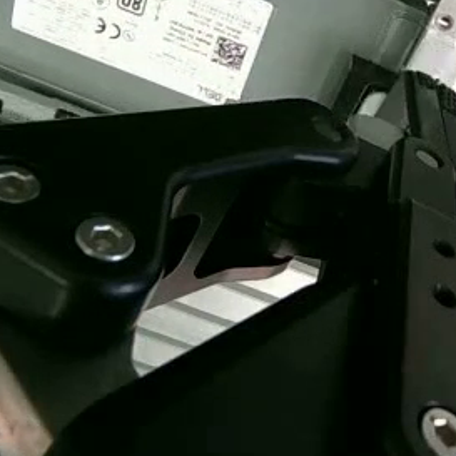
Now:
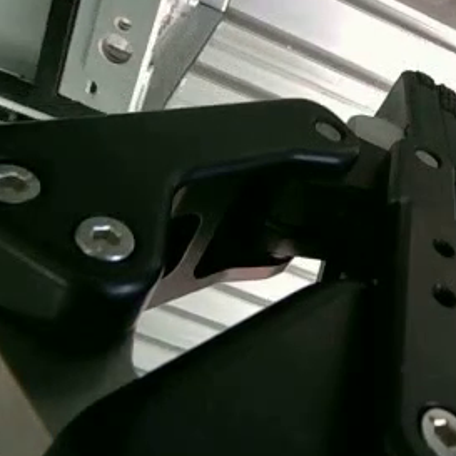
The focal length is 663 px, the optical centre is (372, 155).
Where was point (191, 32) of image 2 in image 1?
hidden
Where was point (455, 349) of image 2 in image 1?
on the gripper
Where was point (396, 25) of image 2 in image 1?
out of view
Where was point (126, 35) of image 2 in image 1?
hidden
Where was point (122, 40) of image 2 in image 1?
hidden
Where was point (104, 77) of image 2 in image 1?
hidden
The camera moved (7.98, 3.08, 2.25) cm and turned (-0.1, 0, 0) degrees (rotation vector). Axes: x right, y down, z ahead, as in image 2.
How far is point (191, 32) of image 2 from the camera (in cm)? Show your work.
In image 1: hidden, so can't triangulate
Depth by eye ≈ 32.5 cm
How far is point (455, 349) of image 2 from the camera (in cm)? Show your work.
In image 1: it moves with the camera, so can't triangulate
Depth by eye ≈ 7.5 cm
